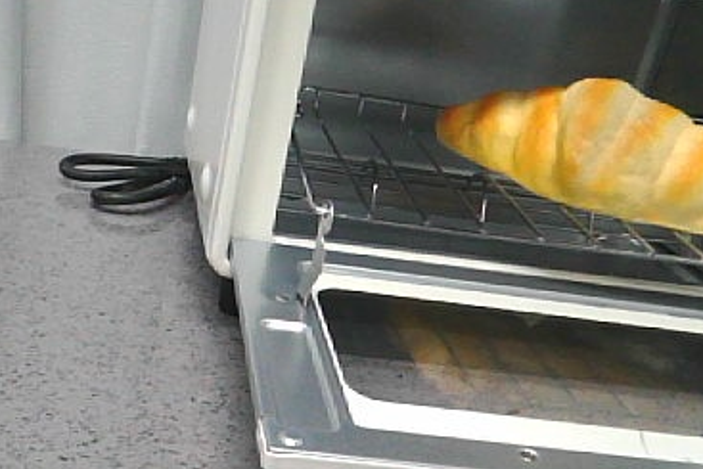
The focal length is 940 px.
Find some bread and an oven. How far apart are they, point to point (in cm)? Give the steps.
Bread: at (594, 146), depth ≈ 38.9 cm
Oven: at (627, 381), depth ≈ 43.2 cm
Difference across the image ≈ 10.4 cm
Depth difference = 43.2 − 38.9 = 4.3 cm
Total distance = √(difference across the image² + depth difference²) = √(10.4² + 4.3²) = 11.3 cm
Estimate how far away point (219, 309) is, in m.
0.442
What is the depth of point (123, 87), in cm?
64.3
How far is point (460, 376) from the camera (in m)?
0.412
